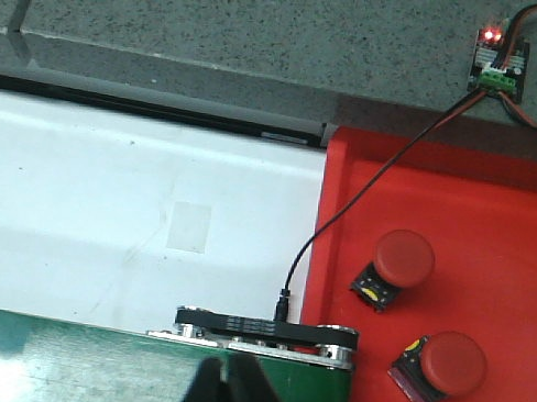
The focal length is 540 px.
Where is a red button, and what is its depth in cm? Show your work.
Position in the image: (452, 359)
Edge pixels: (432, 384), (475, 341)
Apparent size = √((475 − 432)² + (384 − 341)²) = 61 px
Real size ≈ 3.6 cm
Depth = focal length × real size ÷ apparent size = 540 × 3.6 ÷ 61 = 31.9 cm
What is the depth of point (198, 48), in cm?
36.8
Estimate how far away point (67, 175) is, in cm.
44.1
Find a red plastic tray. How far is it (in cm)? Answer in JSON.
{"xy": [499, 219], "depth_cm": 42.9}
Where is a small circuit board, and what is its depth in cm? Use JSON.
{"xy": [506, 79], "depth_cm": 34.8}
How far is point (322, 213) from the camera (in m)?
0.396
